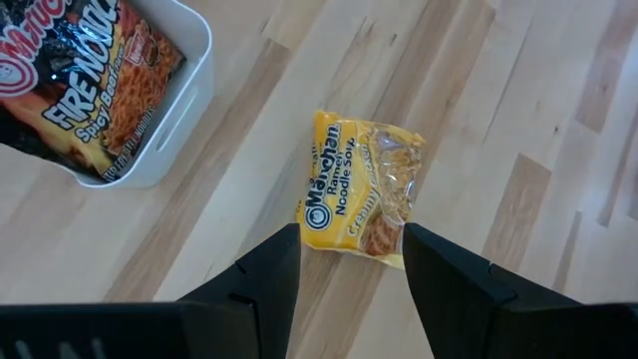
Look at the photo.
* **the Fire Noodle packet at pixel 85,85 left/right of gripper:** left
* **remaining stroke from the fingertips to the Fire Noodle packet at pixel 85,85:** 11cm
